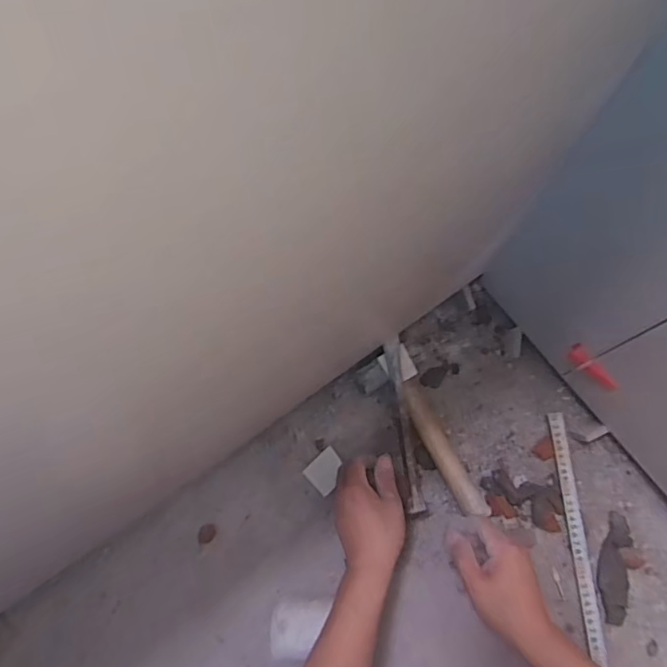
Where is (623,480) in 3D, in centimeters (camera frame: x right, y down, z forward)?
(39.2, 19.8, 68.7)

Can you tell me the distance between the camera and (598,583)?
64.4 centimetres

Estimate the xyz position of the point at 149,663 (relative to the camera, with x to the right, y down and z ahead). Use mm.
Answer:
(-220, 393, 606)

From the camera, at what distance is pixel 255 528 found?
65.6 centimetres

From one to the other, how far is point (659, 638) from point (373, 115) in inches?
28.45

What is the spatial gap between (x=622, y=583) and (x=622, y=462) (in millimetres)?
155

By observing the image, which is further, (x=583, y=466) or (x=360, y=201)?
(x=583, y=466)

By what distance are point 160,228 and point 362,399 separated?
1.221 ft

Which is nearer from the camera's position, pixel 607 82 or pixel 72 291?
pixel 607 82

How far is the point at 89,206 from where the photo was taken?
704 mm

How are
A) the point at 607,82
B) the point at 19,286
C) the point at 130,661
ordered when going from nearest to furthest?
1. the point at 607,82
2. the point at 130,661
3. the point at 19,286

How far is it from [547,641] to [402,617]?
7.34 inches

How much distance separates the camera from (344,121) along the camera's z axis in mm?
561

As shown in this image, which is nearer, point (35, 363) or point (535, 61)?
point (535, 61)

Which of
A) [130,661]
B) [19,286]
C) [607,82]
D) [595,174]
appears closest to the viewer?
[607,82]

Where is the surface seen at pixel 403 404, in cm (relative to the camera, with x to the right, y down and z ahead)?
(8.9, 9.1, 65.3)

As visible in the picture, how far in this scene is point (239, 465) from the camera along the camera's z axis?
0.668 metres

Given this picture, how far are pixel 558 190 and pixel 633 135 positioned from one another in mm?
114

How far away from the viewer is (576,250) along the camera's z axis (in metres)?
0.605

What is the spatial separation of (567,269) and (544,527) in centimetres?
33.0

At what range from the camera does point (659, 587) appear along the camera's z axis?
662mm

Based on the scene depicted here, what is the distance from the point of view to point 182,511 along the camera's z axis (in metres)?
0.657

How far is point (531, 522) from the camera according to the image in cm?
66.1
